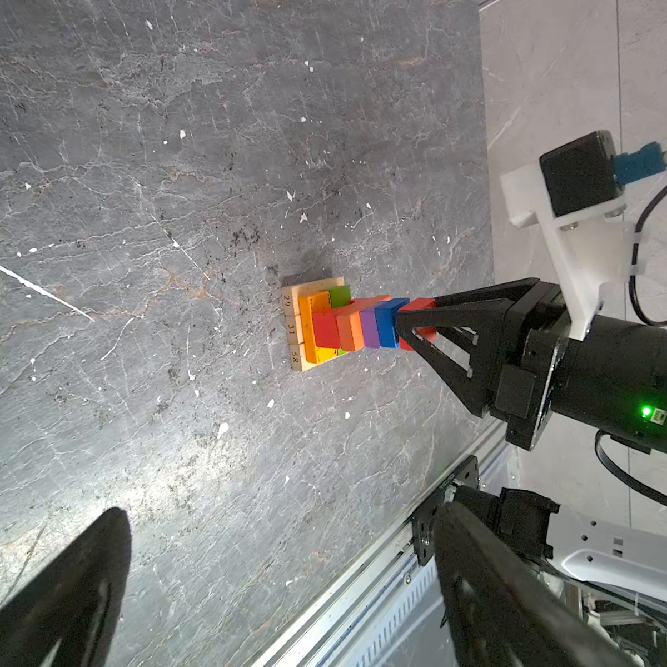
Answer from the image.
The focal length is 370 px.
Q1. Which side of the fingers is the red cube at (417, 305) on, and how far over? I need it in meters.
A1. right: 0.101

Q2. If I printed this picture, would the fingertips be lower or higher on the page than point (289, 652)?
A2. higher

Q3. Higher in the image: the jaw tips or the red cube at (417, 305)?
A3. the red cube at (417, 305)

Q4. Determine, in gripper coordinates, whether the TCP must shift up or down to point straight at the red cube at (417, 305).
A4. down

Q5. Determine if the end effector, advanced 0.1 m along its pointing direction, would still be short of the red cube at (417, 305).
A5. yep

